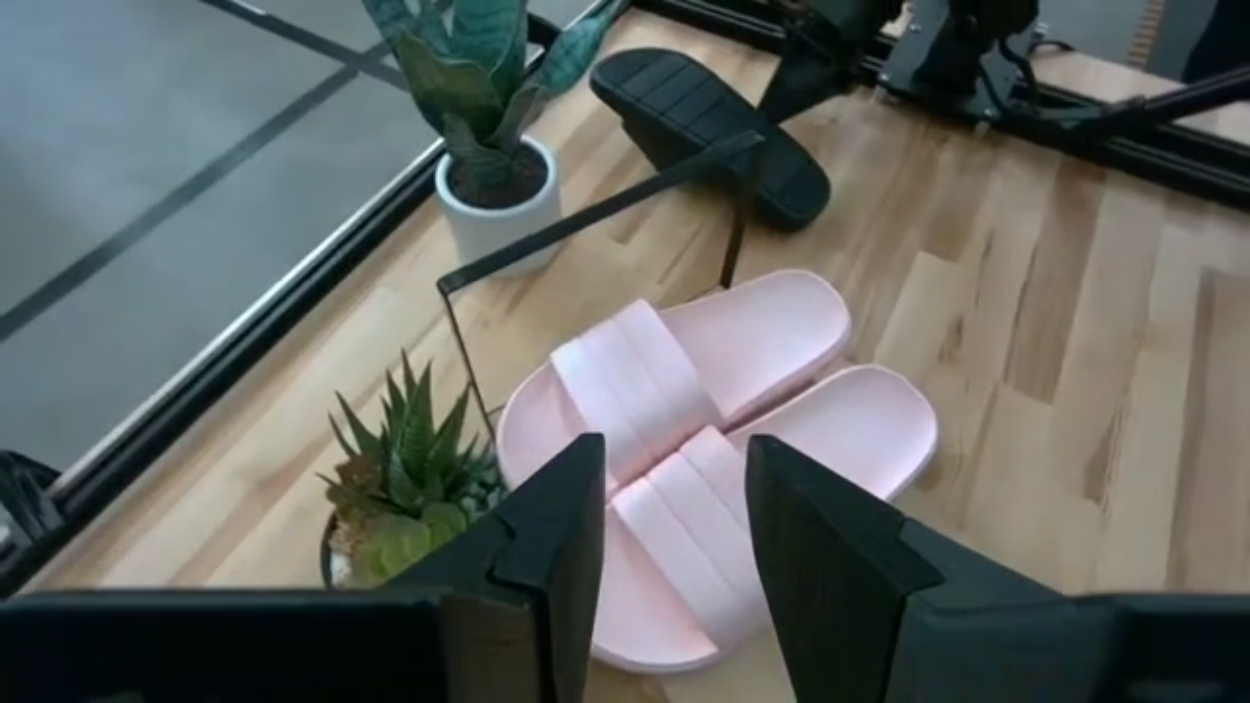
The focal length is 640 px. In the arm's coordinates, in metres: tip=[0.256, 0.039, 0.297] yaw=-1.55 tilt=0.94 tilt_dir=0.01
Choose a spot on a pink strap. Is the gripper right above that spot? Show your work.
Pink strap: pixel (717, 606)
Spot straight below the gripper: (642, 671)
Offset right in the picture ≈ 0.038 m
Offset up in the picture ≈ 0.028 m
Picture right, in the arm's axes = (cos(yaw), sin(yaw)) = (cos(-1.55), sin(-1.55)) = (0.021, -1.000)
Picture up, in the arm's axes = (-sin(yaw), cos(yaw)) = (1.000, 0.021)
Move = offset right × picture right + offset up × picture up = 0.038 × (0.021, -1.000) + 0.028 × (1.000, 0.021) = (0.029, -0.037) m
Goal = tip + move = (0.256, 0.039) + (0.029, -0.037) = (0.285, 0.002) m
Length of the move = √(0.029² + (-0.037)²) = 0.047 m
Lined up (within 0.02 m)? 0.047 ≥ 0.02, so no
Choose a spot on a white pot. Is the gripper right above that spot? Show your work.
White pot: pixel (489, 231)
Spot straight below the gripper: (642, 671)
Offset right in the picture ≈ -0.114 m
Offset up in the picture ≈ 0.304 m
Picture right, in the arm's axes = (cos(yaw), sin(yaw)) = (cos(-1.55), sin(-1.55)) = (0.021, -1.000)
Picture up, in the arm's axes = (-sin(yaw), cos(yaw)) = (1.000, 0.021)
Move = offset right × picture right + offset up × picture up = -0.114 × (0.021, -1.000) + 0.304 × (1.000, 0.021) = (0.302, 0.120) m
Goal = tip + move = (0.256, 0.039) + (0.302, 0.120) = (0.558, 0.159) m
Length of the move = √(0.302² + 0.120²) = 0.325 m
Lined up (within 0.02 m)? 0.325 ≥ 0.02, so no
